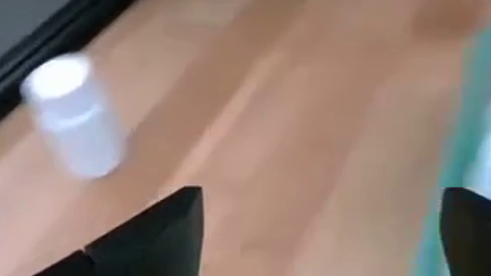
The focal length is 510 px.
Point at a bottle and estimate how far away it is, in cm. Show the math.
Location: (64, 94)
Edges: (48, 60), (102, 175)
Size in the image = sqrt((102 - 48)**2 + (175 - 60)**2) = 127 px
Actual size ~ 7.6 cm
Distance from the camera = focal length * actual size / size in the image = 510 * 7.6 / 127 = 30.5 cm
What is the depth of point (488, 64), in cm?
29.0
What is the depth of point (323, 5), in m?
0.442
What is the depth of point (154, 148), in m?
0.335
